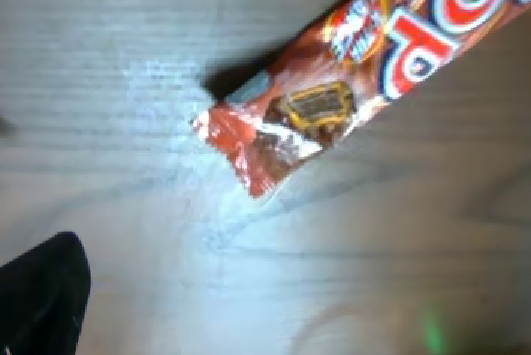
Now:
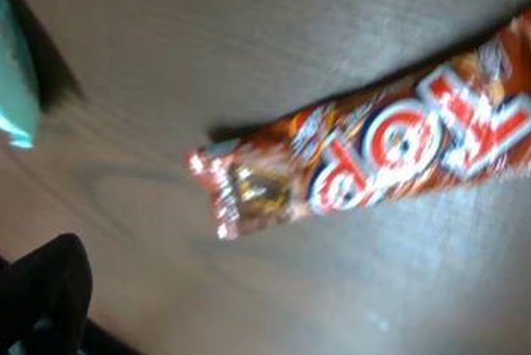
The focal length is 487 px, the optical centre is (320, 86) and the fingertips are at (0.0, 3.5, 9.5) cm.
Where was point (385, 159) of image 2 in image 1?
[462, 13]
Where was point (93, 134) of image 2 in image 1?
[32, 172]
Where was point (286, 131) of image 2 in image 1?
[319, 39]
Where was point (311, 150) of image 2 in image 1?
[366, 43]
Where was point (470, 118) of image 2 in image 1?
out of view
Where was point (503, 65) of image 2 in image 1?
out of view
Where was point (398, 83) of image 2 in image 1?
out of view
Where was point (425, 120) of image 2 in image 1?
out of view
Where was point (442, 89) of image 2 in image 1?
out of view
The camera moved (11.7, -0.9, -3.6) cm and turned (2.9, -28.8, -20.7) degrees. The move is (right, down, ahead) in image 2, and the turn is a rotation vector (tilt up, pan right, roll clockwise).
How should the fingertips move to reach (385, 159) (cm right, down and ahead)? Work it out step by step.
Match in image 1: (462, 13)
Lens distortion: small
Without the rotation = (462, 13) rotated by (-2.9, 28.8, 20.7) degrees = (821, 146)
Shift in x = 821 - 385 = 436 px
Pixels from centre = 821 - 320 = 501 px
Depth = (focal length * move right - pixels from centre * move ahead) / shift = (487 * 11.7 - 501 * (-3.6)) / 436 = (5697.9 - (-1803.6)) / 436 = 7501.5 / 436 = 17.2 cm
Right of the camera = (x - centre x) * depth / focal length = (385 - 320) * 17.2 / 487 = 2.3 cm
Down from the camera = (y - centre y) * depth / focal length = (159 - 86) * 17.2 / 487 = 2.6 cm
Offset = (right, down, depth) - fingertips = (2.3, 2.6, 17.2) - (0.0, 3.5, 9.5) = (2.3, -0.9, 7.7) cm
Between the fingers? no
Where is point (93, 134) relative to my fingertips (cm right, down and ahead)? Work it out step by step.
Match in image 1: (32, 172)
Lens distortion: small
Without the rotation = (32, 172) rotated by (-2.9, 28.8, 20.7) degrees = (286, 131)
Shift in x = 286 - 93 = 193 px
Pixels from centre = 286 - 320 = -34 px
Depth = (focal length * move right - pixels from centre * move ahead) / shift = (487 * 11.7 - (-34) * (-3.6)) / 193 = (5697.9 - 122.4) / 193 = 5575.5 / 193 = 28.9 cm
Right of the camera = (x - centre x) * depth / focal length = (93 - 320) * 28.9 / 487 = -13.5 cm
Down from the camera = (y - centre y) * depth / focal length = (134 - 86) * 28.9 / 487 = 2.8 cm
Offset = (right, down, depth) - fingertips = (-13.5, 2.8, 28.9) - (0.0, 3.5, 9.5) = (-13.5, -0.7, 19.4) cm
Between the fingers? no
